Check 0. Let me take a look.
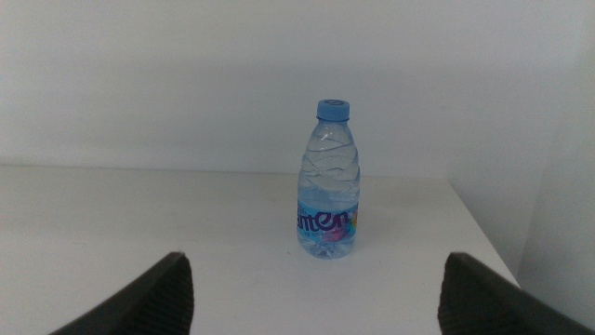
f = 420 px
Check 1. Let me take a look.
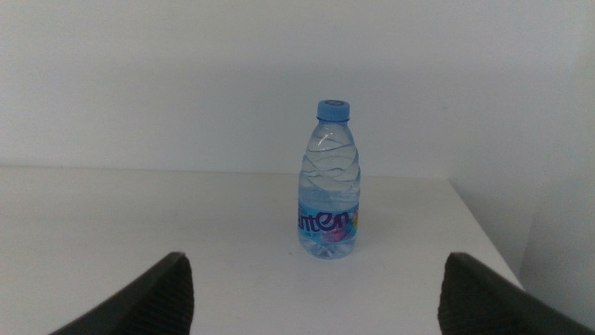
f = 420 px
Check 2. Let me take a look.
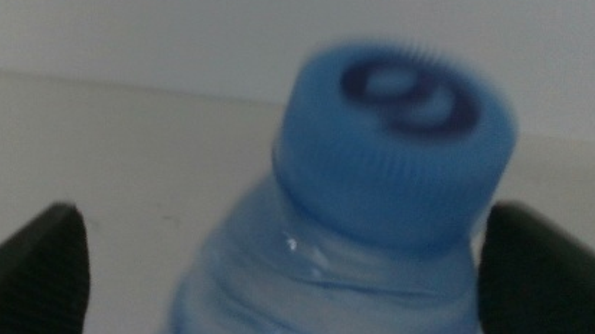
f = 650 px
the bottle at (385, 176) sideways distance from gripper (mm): right by 58
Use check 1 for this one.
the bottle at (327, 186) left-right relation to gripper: right
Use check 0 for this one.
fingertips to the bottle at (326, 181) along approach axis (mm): 299
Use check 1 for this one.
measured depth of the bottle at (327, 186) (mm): 433
